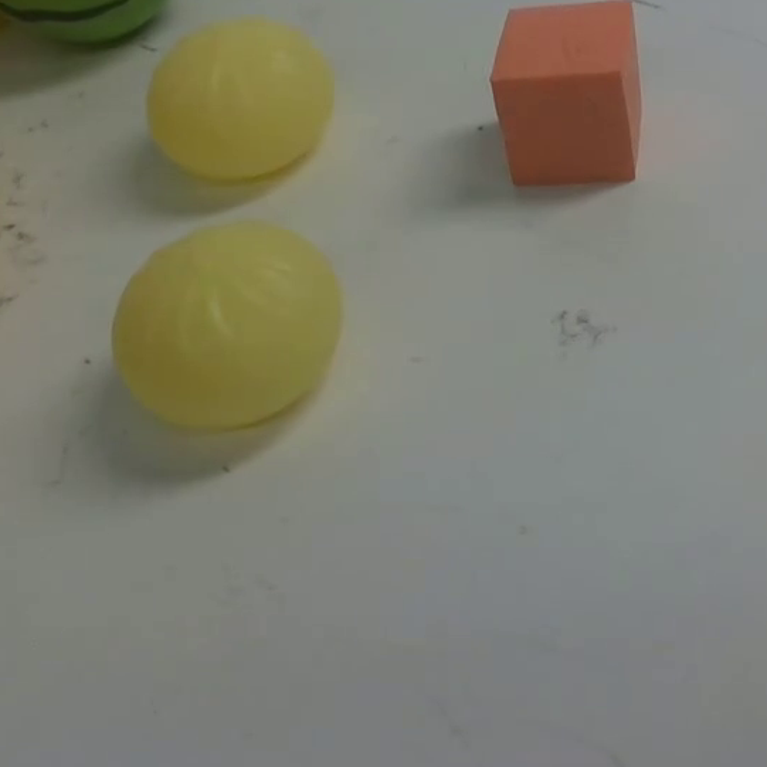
(1) The pale yellow dome-shaped bun at (230,302) — how wide is it in reality (m)?
Solution: roughly 0.054 m
(2) For this image, determine the depth of the pale yellow dome-shaped bun at (230,302). Use m.
Solution: roughly 0.290 m
